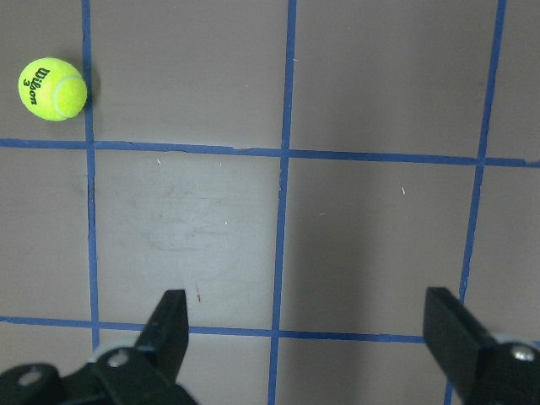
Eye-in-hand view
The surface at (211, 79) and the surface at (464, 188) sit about 333 millimeters from each other.
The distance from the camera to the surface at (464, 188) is 483 millimeters.
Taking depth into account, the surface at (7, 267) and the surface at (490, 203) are 617 millimeters apart.
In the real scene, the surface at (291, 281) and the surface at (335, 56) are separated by 279 millimeters, point to point.
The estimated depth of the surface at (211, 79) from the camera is 464 millimeters.
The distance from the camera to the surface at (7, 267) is 506 millimeters.
